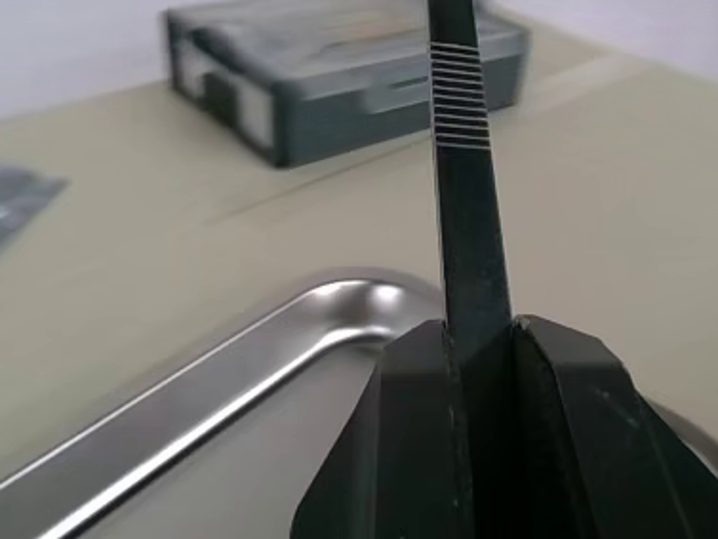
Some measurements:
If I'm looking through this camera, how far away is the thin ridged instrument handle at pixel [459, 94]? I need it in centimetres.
11.5 cm
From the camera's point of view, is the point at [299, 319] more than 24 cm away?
Yes
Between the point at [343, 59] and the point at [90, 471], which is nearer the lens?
The point at [90, 471]
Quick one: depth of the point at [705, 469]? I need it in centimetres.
6.5 cm
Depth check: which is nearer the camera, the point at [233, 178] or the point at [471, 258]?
The point at [471, 258]
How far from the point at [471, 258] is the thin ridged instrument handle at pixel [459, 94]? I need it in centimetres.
3.0 cm
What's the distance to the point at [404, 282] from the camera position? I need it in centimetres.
33.8 cm
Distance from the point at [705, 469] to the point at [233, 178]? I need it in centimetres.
41.3 cm
